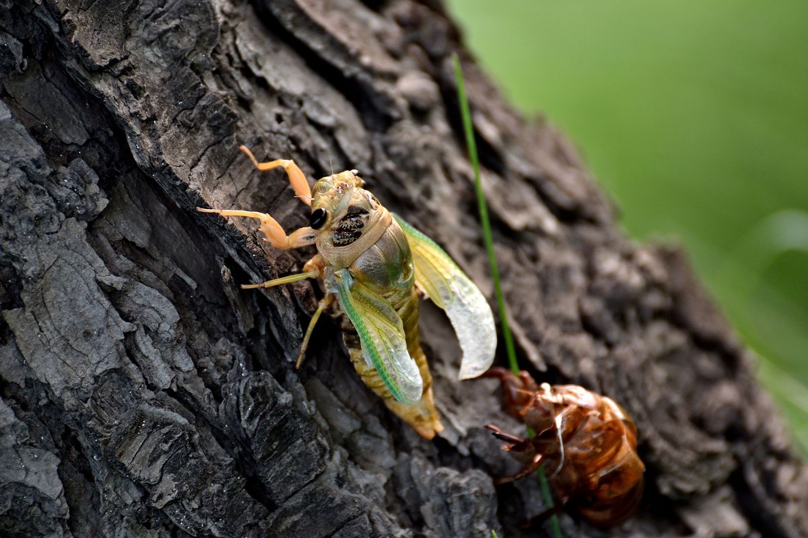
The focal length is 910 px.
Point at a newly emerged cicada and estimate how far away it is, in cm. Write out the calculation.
Location: (379, 288)
Edge pixels: (243, 146), (461, 378)
Size in the image = sqrt((461 - 243)^2 + (378 - 146)^2) = 318 px
Physical size ≈ 3.4 cm
Distance = focal length * physical size / size in the image = 910 * 3.4 / 318 = 9.7 cm
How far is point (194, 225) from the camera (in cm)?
9.1
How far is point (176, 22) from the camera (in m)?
0.09
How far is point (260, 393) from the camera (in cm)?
8.7
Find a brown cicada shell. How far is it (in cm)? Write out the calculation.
Location: (575, 445)
Edge pixels: (496, 368), (635, 508)
Size in the image = sqrt((635 - 496)^2 + (508 - 368)^2) = 197 px
Physical size ≈ 2.2 cm
Distance = focal length * physical size / size in the image = 910 * 2.2 / 197 = 10.2 cm
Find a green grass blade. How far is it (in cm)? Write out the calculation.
Location: (485, 218)
Edge pixels: (454, 56), (517, 373)
Size in the image = sqrt((517 - 454)^2 + (373 - 56)^2) = 323 px
Physical size ≈ 3.8 cm
Distance = focal length * physical size / size in the image = 910 * 3.8 / 323 = 10.7 cm
